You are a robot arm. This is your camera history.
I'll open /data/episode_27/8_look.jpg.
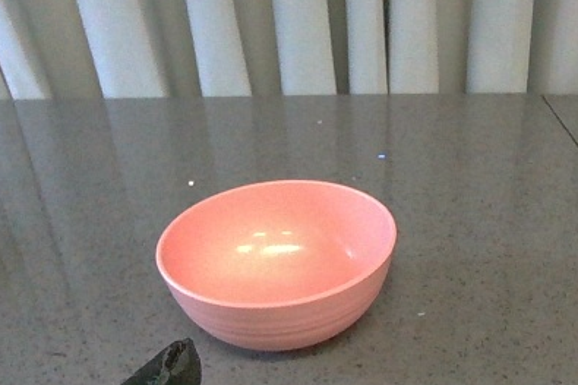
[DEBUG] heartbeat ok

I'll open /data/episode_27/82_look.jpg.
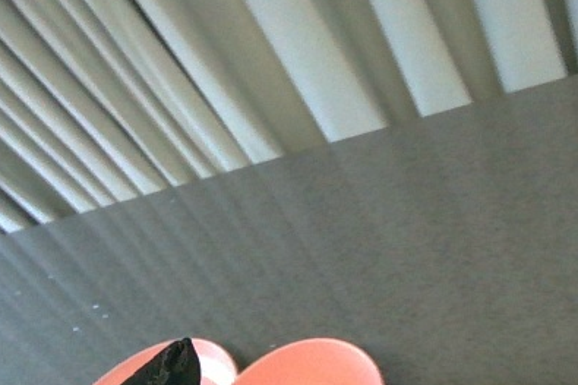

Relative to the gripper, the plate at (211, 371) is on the left.
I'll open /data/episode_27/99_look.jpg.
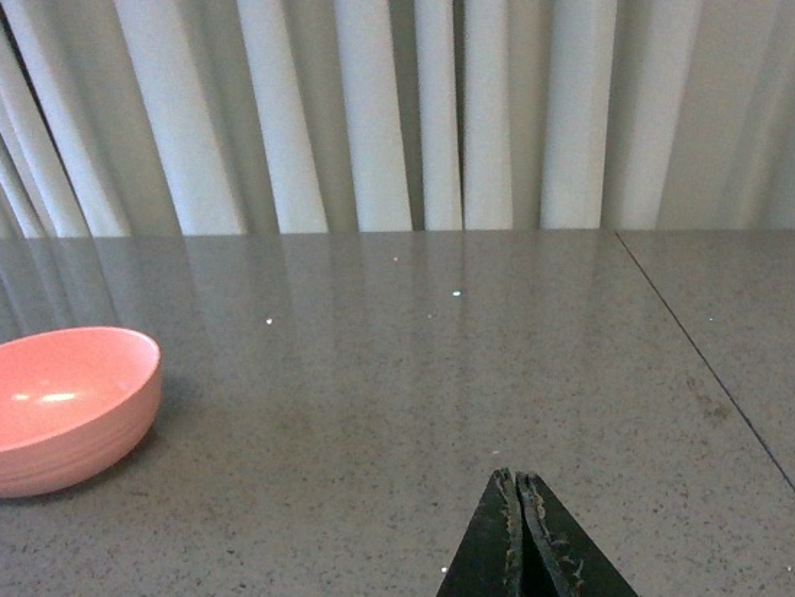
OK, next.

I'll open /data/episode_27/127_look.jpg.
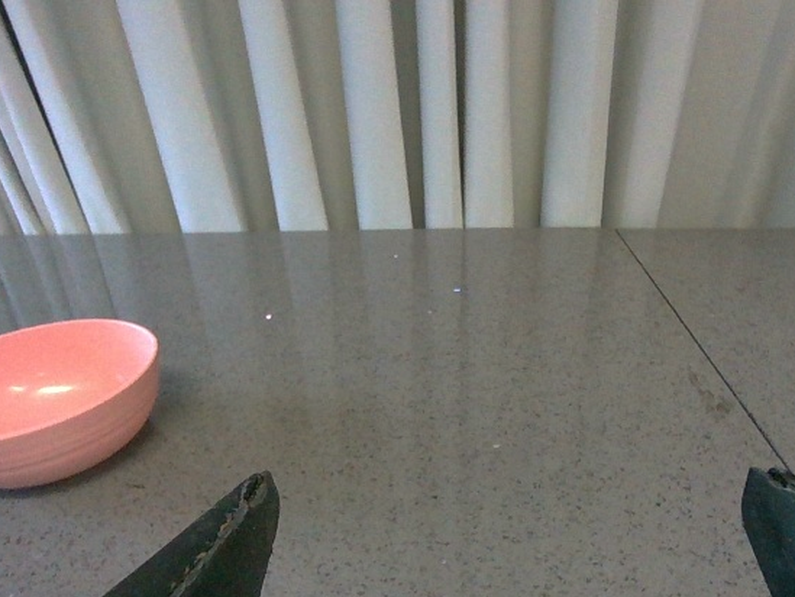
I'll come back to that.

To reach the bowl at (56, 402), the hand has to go left.
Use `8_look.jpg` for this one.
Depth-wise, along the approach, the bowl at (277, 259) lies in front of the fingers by 9.8 inches.
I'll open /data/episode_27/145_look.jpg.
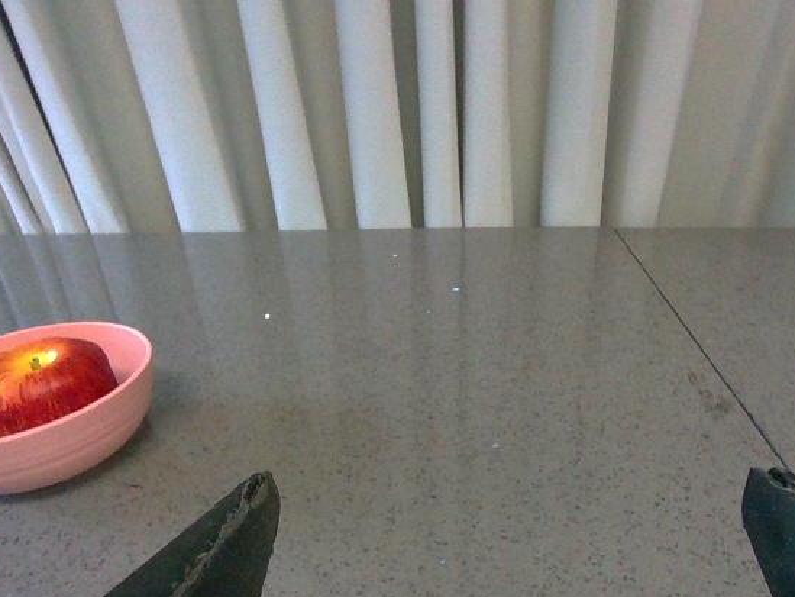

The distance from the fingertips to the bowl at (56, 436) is 11.0 inches.
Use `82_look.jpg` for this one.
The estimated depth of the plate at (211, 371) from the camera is 19.3 inches.
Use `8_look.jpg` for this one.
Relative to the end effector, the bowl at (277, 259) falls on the left.
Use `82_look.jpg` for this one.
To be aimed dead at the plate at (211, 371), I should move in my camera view down.
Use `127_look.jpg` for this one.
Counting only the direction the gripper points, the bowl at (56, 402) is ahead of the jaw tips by 9.4 inches.
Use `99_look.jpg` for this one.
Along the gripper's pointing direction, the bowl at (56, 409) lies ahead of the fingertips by 9.4 inches.
